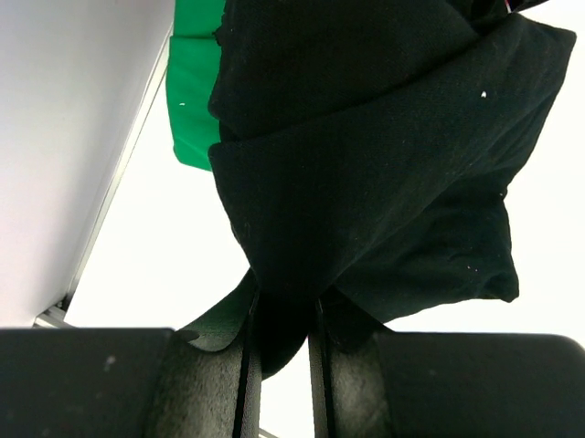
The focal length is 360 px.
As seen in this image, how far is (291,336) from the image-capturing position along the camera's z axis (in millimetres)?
116

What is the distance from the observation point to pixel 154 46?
0.351 meters

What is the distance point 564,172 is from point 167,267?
16.49 inches

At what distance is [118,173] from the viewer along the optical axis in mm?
402

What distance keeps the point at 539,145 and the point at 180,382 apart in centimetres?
38.3

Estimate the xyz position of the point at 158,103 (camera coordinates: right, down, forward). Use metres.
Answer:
(-0.133, -0.116, 0.351)

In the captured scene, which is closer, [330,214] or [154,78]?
[330,214]

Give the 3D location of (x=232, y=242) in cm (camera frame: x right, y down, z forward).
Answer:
(-6.6, 2.3, 39.4)

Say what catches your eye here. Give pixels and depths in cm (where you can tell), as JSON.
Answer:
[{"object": "soft black shirt", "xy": [384, 164]}, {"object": "green shirt", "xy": [194, 91], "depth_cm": 29.6}]

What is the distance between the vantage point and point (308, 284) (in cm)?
10.8

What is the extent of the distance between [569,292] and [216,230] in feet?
1.239

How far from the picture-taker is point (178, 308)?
43.2 cm

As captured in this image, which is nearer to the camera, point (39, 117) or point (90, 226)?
point (39, 117)

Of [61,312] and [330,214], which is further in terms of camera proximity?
[61,312]

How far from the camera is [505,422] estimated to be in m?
0.029

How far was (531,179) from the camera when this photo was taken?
13.25 inches

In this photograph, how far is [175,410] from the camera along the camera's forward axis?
3.7 centimetres

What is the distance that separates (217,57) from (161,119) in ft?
0.375
